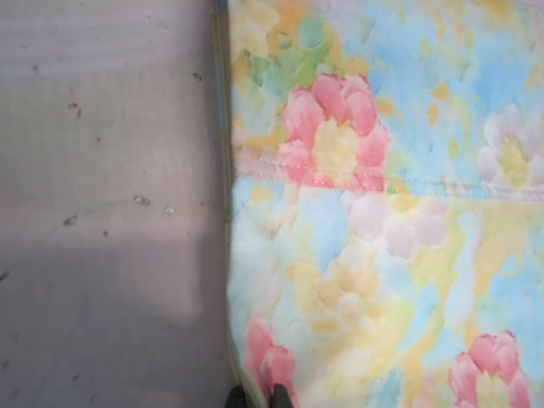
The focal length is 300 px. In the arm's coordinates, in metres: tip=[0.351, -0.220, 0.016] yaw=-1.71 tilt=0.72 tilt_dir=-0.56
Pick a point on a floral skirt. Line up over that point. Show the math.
Floral skirt: at (442, 257)
Where the gripper would land: (253, 397)
Gap right in the image ≈ 0.075 m
Gap up in the image ≈ 0.041 m
Image right, in the arm's axes = (cos(yaw), sin(yaw)) = (cos(-1.71), sin(-1.71)) = (-0.139, -0.990)
Image up, in the arm's axes = (-sin(yaw), cos(yaw)) = (0.990, -0.139)
Move = gap right × image right + gap up × image up = 0.075 × (-0.139, -0.990) + 0.041 × (0.990, -0.139) = (0.030, -0.080) m
Goal = tip + move = (0.351, -0.220) + (0.030, -0.080) = (0.381, -0.300) m
Distance to move = √(0.030² + (-0.080)²) = 0.085 m
Lined up before moving (within 0.02 m)? 0.085 ≥ 0.02, so no
